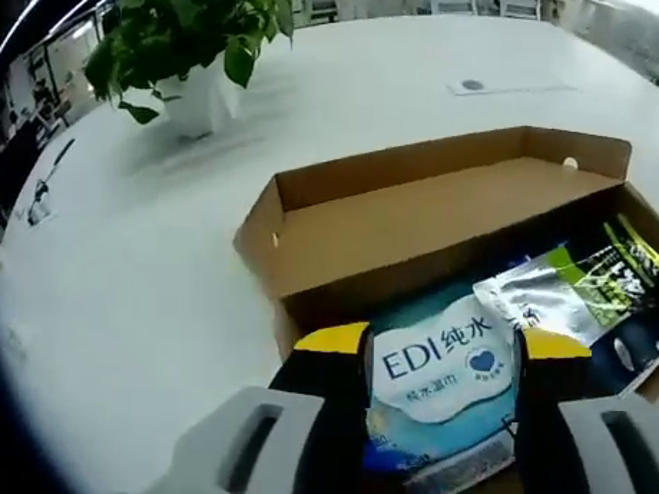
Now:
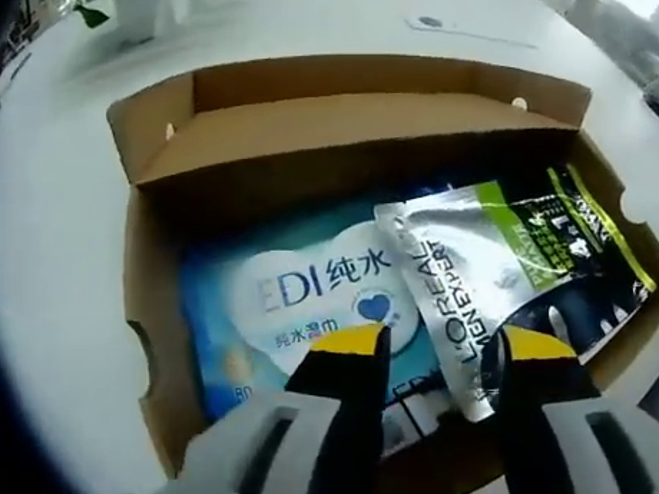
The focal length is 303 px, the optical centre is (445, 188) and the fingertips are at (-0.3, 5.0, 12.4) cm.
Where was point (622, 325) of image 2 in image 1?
out of view
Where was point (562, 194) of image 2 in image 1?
[617, 243]
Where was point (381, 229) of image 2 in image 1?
[481, 302]
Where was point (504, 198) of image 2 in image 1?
[571, 258]
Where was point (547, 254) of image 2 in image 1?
[609, 298]
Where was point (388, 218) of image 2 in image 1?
[485, 292]
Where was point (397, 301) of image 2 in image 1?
[499, 354]
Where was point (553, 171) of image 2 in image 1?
[608, 224]
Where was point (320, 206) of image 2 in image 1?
[425, 288]
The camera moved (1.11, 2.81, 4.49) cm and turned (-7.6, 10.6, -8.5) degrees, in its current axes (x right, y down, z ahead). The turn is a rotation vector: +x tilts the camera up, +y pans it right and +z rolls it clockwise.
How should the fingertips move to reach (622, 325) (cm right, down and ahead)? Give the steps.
In image 1: out of view, so can't triangulate
Depth ~ 15.7 cm
Right of the camera ~ 11.5 cm
Down from the camera ~ 8.9 cm
Offset = (right, down, depth) - fingertips = (11.5, 8.9, 15.7) - (-0.3, 5.0, 12.4) = (11.8, 3.9, 3.3) cm
Would closing now pinch that exact spot? no
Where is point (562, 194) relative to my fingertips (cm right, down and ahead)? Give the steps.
In image 1: (617, 243)
Lens distortion: too large to triangulate
Depth ~ 20.5 cm
Right of the camera ~ 8.4 cm
Down from the camera ~ 0.4 cm
Offset = (right, down, depth) - fingertips = (8.4, 0.4, 20.5) - (-0.3, 5.0, 12.4) = (8.7, -4.6, 8.1) cm
Would closing now pinch that exact spot? no
